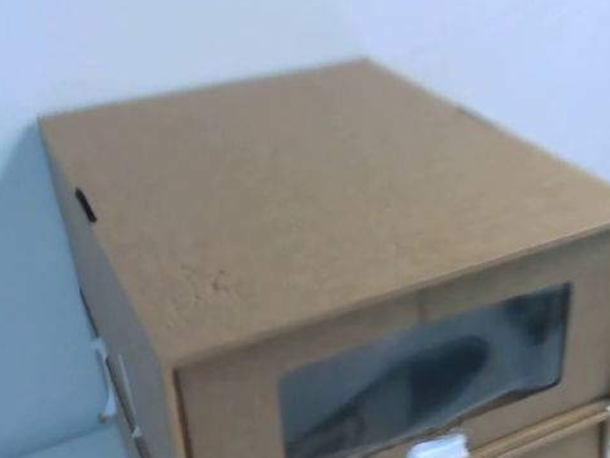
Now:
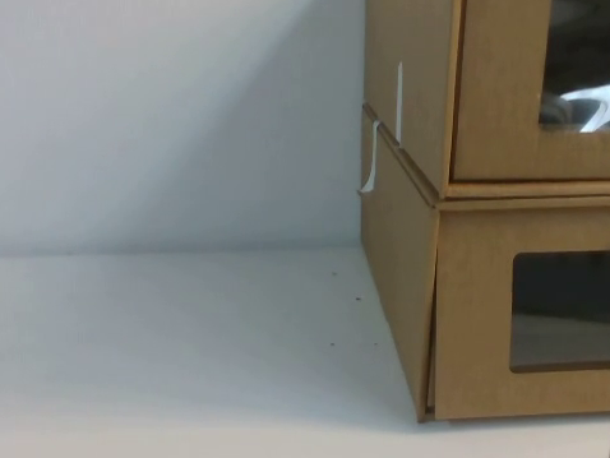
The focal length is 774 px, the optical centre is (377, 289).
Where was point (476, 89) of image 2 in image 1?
out of view
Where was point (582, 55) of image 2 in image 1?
[318, 417]
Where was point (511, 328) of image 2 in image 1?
out of view
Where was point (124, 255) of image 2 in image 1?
out of view
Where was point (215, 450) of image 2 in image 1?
out of view
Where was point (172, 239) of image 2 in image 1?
out of view
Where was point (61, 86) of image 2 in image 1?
out of view
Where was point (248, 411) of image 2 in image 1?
out of view
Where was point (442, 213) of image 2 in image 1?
out of view
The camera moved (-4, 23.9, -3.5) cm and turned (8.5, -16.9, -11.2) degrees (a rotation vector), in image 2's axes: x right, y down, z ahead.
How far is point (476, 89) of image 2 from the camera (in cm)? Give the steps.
In image 1: out of view, so can't triangulate
Depth by eye ≈ 39.1 cm
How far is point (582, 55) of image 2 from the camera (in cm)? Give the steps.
In image 1: (318, 417)
Lens distortion: small
Corrected for the turn = (318, 417) rotated by (-8.5, 16.9, 11.2) degrees = (513, 550)
Shift in y = 550 − 55 = 495 px
Pixels from centre = 550 − 289 = 261 px
Depth = (focal length × move down − pixels from centre × move ahead) ÷ shift = (774 × 23.9 − 261 × (-3.5)) ÷ 495 = (18498.6 − (-913.5)) ÷ 495 = 19412.1 ÷ 495 = 39.2 cm
